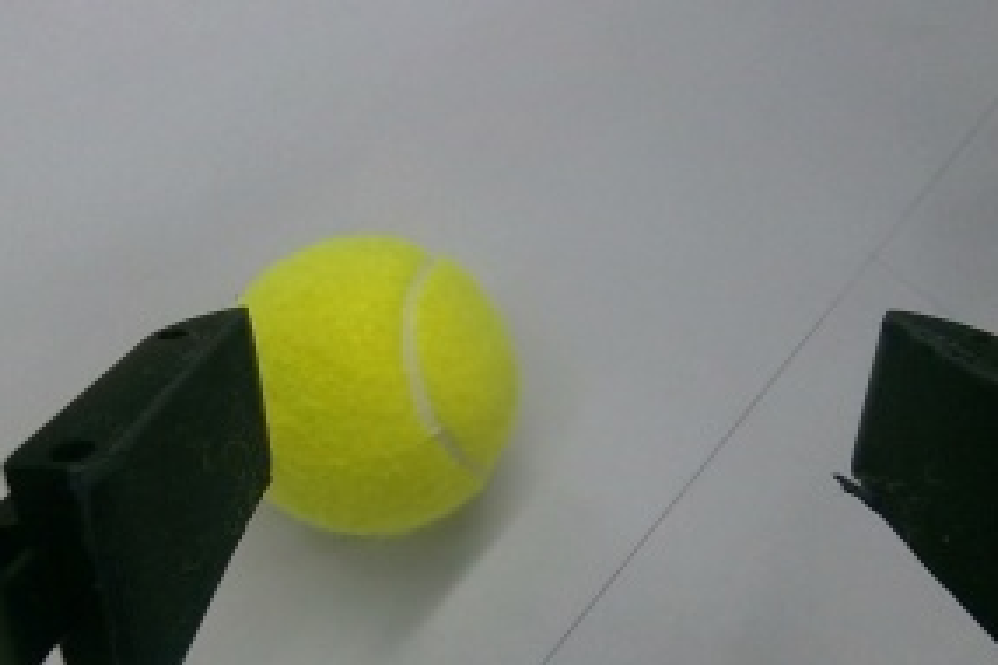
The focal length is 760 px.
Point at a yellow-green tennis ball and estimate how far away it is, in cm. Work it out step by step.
Position in the image: (376, 327)
Endpoints: (366, 237), (407, 528)
Size in pixels = √((407 − 366)² + (528 − 237)²) = 294 px
Actual size ≈ 6.1 cm
Distance from the camera = focal length × actual size / size in pixels = 760 × 6.1 / 294 = 15.8 cm
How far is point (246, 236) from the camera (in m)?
0.221
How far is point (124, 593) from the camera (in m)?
0.071
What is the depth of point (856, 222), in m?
0.271
